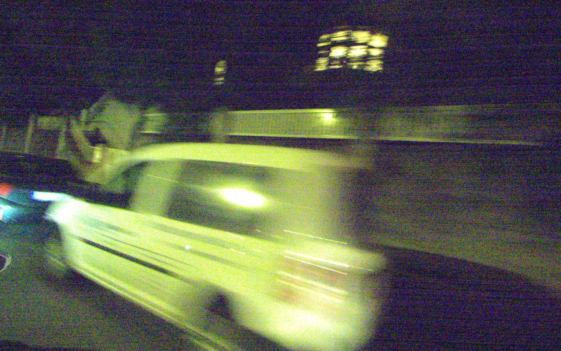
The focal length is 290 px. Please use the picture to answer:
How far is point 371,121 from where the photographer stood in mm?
5712

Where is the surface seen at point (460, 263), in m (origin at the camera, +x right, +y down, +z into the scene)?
(2.94, 1.27, 4.75)

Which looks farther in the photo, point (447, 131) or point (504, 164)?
point (447, 131)

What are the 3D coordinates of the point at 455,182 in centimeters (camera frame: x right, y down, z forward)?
(294, -1, 489)

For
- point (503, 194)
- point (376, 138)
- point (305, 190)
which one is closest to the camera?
point (305, 190)

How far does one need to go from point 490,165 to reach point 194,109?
22.4 feet

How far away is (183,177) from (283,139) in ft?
15.2

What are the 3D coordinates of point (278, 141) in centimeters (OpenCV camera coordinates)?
(-9, -97, 691)

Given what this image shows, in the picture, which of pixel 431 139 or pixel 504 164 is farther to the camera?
pixel 431 139

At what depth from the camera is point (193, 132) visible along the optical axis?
7.85 meters

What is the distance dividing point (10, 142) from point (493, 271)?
21.7 m

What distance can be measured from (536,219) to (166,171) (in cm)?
516

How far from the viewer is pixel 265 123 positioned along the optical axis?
7.78 m

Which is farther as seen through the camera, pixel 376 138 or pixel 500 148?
pixel 376 138

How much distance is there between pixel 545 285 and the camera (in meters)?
4.20

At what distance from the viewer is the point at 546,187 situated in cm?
417

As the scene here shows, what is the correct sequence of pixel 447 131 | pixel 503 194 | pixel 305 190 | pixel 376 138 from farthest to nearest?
pixel 376 138, pixel 447 131, pixel 503 194, pixel 305 190

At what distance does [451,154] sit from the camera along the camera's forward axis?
4.97 metres

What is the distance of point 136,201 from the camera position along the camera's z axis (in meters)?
2.77

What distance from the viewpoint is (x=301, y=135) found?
6662 millimetres

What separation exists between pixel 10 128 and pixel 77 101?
421 centimetres

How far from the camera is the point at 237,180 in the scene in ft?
7.46

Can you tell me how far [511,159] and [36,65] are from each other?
17.6 metres
